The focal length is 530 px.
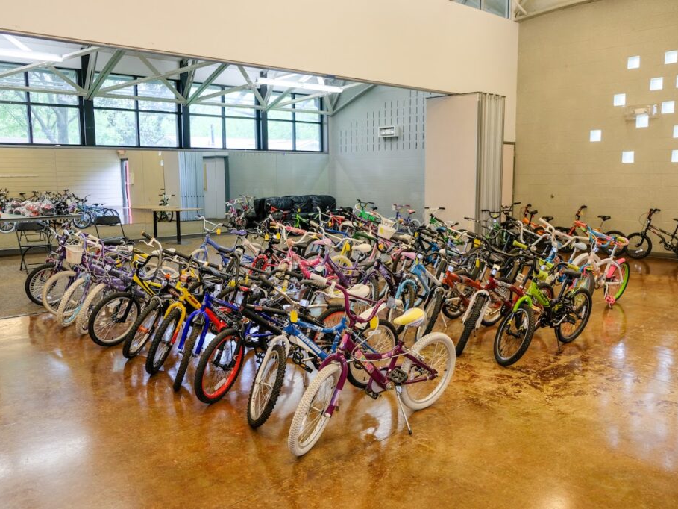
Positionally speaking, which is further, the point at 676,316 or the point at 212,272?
the point at 676,316

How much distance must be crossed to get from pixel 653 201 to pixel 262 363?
759 cm

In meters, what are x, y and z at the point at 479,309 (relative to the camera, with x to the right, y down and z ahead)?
(0.96, 0.37, 3.67)

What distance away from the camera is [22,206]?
8.14m

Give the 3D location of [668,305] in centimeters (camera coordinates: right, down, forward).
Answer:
(334, 52, 547)

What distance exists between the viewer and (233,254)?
3926mm

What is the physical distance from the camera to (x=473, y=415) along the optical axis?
3031 mm

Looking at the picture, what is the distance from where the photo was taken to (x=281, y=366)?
8.94ft

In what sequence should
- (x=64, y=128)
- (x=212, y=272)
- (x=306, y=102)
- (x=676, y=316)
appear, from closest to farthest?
(x=212, y=272) < (x=676, y=316) < (x=64, y=128) < (x=306, y=102)

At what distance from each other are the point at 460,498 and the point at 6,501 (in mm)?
1917

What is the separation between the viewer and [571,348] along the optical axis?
13.7 ft

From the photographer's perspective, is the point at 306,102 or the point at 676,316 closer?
the point at 676,316

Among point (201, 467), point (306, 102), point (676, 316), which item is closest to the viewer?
point (201, 467)

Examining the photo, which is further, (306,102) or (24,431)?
(306,102)

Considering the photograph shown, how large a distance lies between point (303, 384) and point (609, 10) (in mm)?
8066

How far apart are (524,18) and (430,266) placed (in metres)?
5.60

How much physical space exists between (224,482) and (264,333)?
3.07 feet

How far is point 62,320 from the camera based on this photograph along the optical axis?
4.59 m

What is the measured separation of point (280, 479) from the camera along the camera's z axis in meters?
2.39

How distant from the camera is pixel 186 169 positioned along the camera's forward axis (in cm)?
990

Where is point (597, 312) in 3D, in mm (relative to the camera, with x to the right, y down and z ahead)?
(2510, 561, 5225)

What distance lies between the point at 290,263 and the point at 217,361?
52.5 inches

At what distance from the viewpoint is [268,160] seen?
417 inches
